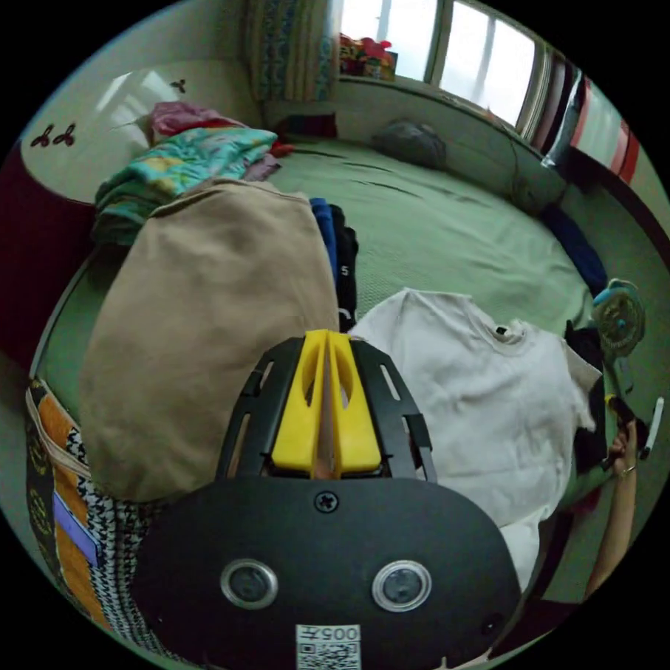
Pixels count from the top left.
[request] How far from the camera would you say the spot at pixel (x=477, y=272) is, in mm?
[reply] 500mm.
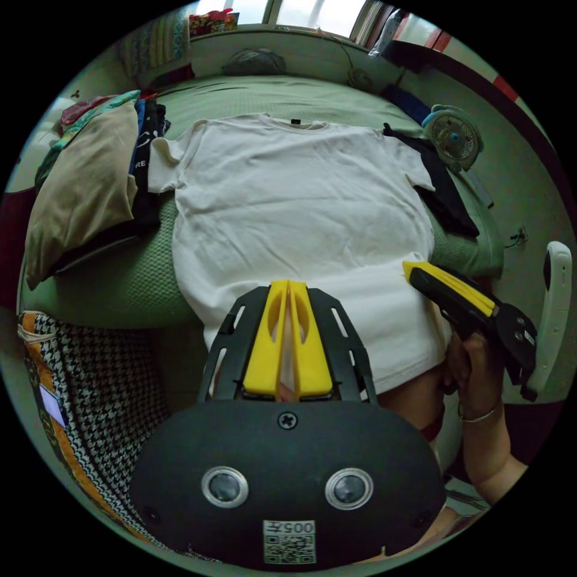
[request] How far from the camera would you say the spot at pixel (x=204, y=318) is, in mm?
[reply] 266mm.
